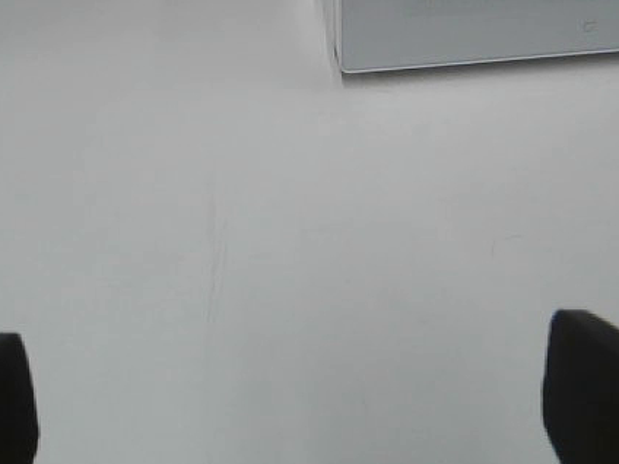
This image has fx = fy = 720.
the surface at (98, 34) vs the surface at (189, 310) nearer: the surface at (189, 310)
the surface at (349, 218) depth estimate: 454 millimeters
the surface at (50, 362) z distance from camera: 399 millimeters
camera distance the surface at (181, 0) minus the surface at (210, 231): 160 millimeters
